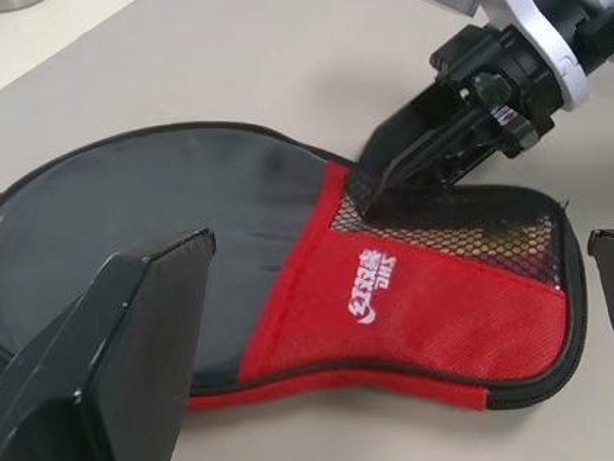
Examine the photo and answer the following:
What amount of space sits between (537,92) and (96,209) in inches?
8.69

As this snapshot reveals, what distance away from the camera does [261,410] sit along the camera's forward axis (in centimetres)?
21.9

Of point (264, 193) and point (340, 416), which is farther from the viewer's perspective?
point (264, 193)

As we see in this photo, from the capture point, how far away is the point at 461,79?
25.4 centimetres

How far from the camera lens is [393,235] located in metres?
0.25

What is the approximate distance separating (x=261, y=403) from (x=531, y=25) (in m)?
0.19

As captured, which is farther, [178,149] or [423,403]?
[178,149]

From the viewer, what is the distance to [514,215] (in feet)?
0.83

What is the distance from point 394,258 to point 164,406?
169mm

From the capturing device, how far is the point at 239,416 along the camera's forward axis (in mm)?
218

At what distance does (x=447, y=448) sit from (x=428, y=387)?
0.84 inches

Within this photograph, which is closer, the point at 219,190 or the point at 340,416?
the point at 340,416

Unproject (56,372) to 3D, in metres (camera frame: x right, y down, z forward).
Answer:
(-0.027, 0.015, 0.064)

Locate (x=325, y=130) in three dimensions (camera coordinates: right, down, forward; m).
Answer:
(0.012, -0.062, 0.352)

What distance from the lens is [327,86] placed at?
389 mm

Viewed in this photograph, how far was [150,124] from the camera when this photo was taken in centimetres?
37.6

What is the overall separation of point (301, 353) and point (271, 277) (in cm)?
4.4

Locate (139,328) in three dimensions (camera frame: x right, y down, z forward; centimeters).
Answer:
(-2.0, 1.2, 7.1)

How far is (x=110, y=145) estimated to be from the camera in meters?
0.34

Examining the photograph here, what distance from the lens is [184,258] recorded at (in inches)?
3.55

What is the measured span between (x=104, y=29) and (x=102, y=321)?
1.630ft
